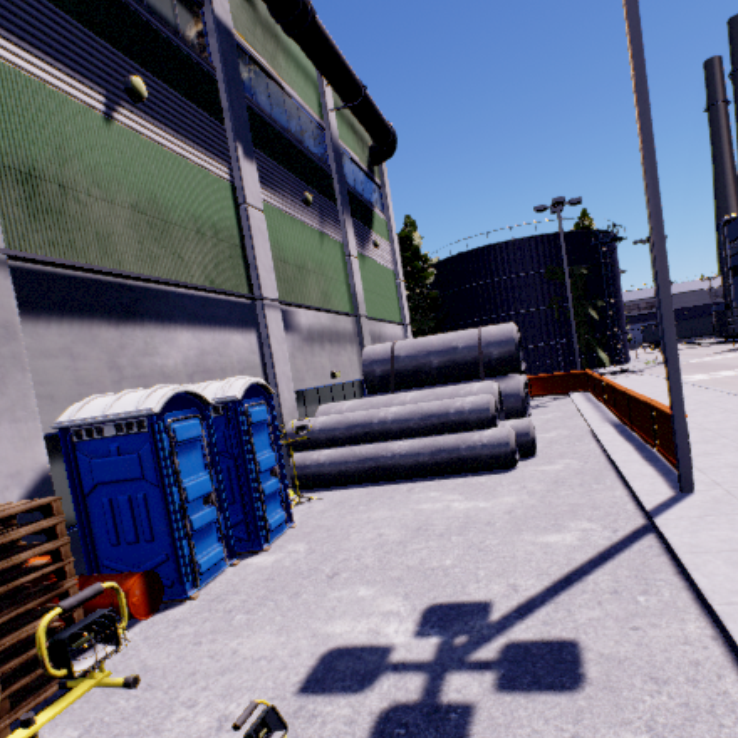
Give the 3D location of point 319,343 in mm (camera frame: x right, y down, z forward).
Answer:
(-1586, -812, 18434)

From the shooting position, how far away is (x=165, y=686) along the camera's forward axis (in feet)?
17.2

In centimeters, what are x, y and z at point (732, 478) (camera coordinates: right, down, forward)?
(592, 179, 810)

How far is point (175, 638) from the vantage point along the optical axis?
6339 millimetres

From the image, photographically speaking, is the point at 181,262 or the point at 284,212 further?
the point at 284,212

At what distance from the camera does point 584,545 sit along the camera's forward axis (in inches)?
269

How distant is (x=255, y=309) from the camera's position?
48.3 feet

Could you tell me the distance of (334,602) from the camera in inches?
255

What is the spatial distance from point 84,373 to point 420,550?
6.05m

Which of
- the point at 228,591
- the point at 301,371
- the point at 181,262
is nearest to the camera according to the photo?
the point at 228,591

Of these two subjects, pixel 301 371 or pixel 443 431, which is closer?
pixel 443 431

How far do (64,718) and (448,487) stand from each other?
794 centimetres

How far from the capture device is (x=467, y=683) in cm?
432

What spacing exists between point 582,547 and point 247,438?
558 centimetres

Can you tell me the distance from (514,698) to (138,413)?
19.0 ft

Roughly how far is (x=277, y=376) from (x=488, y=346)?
7348 mm

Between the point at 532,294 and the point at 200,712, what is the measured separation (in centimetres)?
4476

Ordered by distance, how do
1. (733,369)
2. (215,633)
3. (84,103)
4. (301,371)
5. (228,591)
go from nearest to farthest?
1. (215,633)
2. (228,591)
3. (84,103)
4. (301,371)
5. (733,369)

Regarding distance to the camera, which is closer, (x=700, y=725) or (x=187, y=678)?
(x=700, y=725)

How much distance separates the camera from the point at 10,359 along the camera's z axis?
25.5 feet

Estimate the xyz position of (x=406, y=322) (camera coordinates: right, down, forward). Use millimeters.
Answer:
(2214, -2476, 30058)

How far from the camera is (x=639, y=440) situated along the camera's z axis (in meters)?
12.3

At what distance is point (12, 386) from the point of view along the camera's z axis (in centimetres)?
771
